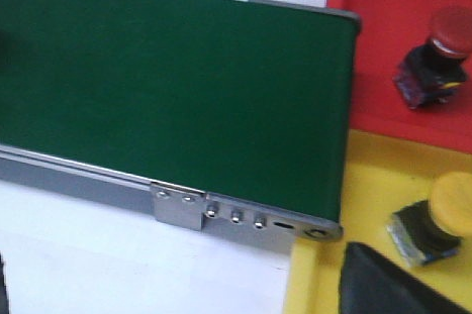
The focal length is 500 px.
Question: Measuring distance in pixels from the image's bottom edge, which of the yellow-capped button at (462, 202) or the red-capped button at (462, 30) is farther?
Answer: The red-capped button

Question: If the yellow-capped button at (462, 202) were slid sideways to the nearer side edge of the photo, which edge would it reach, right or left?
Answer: Right

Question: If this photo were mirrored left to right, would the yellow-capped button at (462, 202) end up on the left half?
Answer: Yes

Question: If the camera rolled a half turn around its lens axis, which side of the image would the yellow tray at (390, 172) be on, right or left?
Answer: Left

